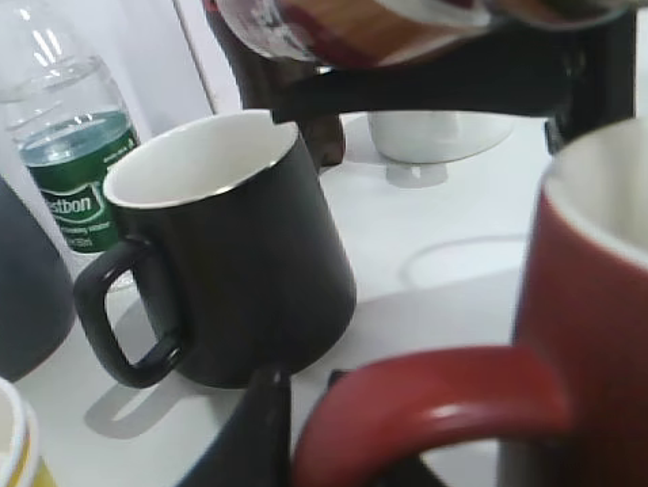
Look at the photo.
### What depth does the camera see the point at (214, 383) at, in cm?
about 24.6 cm

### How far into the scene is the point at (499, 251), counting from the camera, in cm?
about 28.0 cm

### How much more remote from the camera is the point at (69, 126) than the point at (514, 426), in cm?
about 19.8 cm

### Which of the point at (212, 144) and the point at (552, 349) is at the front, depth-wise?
the point at (552, 349)

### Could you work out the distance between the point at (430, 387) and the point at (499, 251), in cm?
about 21.1 cm

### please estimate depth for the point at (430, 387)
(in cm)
about 7.8 cm

